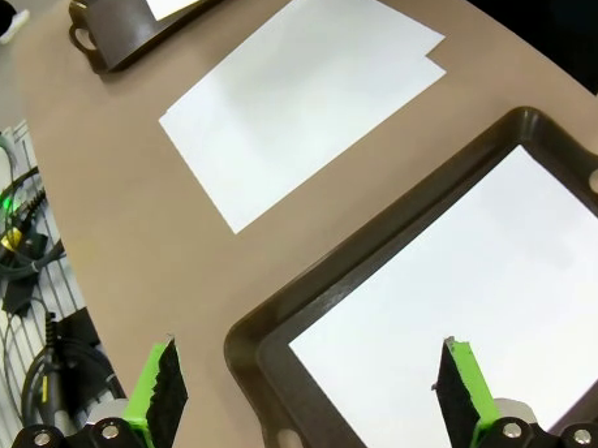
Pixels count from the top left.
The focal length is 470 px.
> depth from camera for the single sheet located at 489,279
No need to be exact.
0.40 metres
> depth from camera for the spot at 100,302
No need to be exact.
0.50 metres
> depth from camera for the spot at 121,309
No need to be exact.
0.49 metres
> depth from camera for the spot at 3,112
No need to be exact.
2.22 metres
